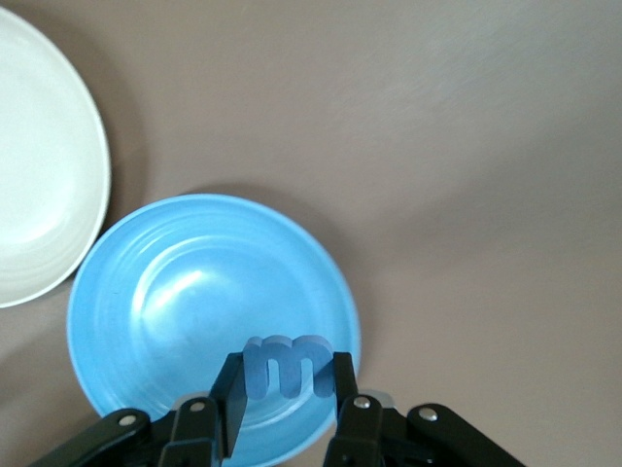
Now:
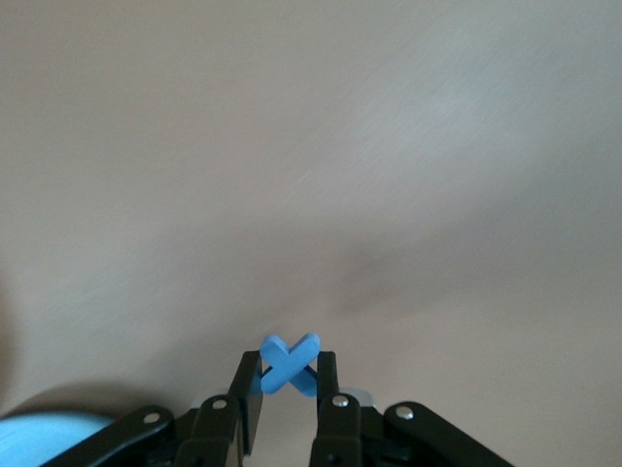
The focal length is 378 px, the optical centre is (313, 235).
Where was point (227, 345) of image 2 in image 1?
[351, 132]
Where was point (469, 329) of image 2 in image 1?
[569, 99]
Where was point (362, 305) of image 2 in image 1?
[471, 83]
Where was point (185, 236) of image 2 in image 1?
[310, 32]
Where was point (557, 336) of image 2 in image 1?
out of view
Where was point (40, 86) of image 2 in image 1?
out of view
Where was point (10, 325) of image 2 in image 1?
[153, 131]
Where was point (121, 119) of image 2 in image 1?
out of view
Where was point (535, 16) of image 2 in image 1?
out of view
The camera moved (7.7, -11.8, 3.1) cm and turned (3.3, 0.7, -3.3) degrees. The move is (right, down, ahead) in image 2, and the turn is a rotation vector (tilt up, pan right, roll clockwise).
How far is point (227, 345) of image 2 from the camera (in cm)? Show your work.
Match in image 1: (351, 132)
Lens distortion: small
With the camera's turn undone = (351, 132) rotated by (-3.3, -0.7, 3.3) degrees = (351, 157)
Parallax in y = 157 - 345 = -188 px
Pixels from centre = 157 - 235 = -78 px
Depth = (focal length * move down - pixels from centre * move ahead) / parallax = (378 * (-11.8) - (-78) * 3.1) / (-188) = (-4460.4 - (-241.8)) / (-188) = -4218.6 / (-188) = 22.4 cm
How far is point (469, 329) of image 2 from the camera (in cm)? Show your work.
Match in image 1: (569, 99)
Lens distortion: small
With the camera's turn undone = (569, 99) rotated by (-3.3, -0.7, 3.3) degrees = (564, 138)
Parallax in y = 138 - 329 = -191 px
Pixels from centre = 138 - 235 = -97 px
Depth = (focal length * move down - pixels from centre * move ahead) / parallax = (378 * (-11.8) - (-97) * 3.1) / (-191) = (-4460.4 - (-300.7)) / (-191) = -4159.7 / (-191) = 21.8 cm
